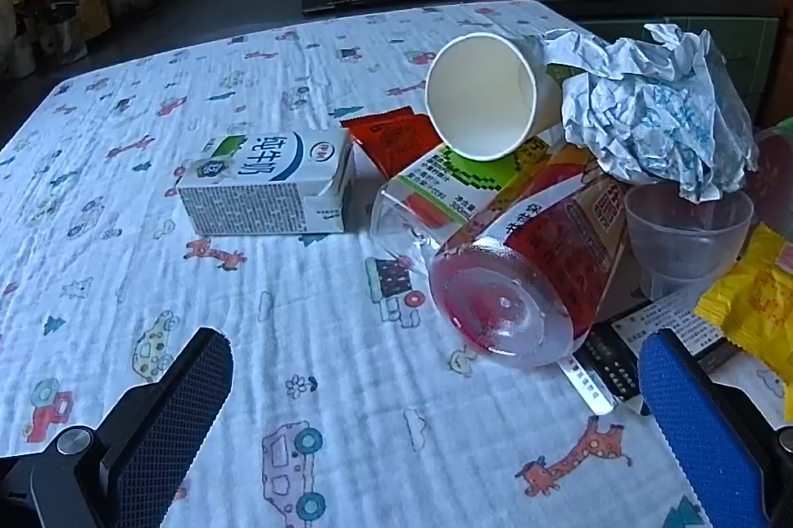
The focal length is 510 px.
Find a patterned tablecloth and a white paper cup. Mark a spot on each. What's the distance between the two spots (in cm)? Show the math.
Patterned tablecloth: pixel (284, 318), depth ≈ 25.5 cm
White paper cup: pixel (488, 97), depth ≈ 27.3 cm
Difference across the image ≈ 16.1 cm
Depth difference = 27.3 - 25.5 = 1.8 cm
Distance = sqrt(difference across the image^2 + depth difference^2) = sqrt(16.1^2 + 1.8^2) = 16.2 cm
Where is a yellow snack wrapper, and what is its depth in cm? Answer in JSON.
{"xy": [780, 306], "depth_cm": 18.7}
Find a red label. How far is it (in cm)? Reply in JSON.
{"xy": [545, 262], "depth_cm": 18.6}
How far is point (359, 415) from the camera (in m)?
0.21
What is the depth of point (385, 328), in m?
0.25
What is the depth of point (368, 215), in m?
0.33
